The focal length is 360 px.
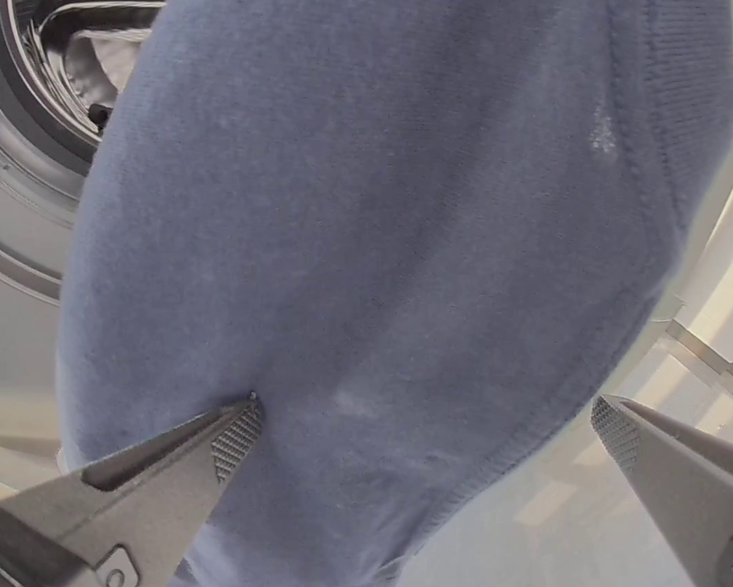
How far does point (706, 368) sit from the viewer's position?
153.6 centimetres

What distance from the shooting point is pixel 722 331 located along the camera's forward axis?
1.466 meters

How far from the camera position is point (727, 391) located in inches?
55.91

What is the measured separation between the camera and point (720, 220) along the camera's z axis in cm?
142.4

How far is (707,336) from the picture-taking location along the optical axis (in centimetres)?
153.8
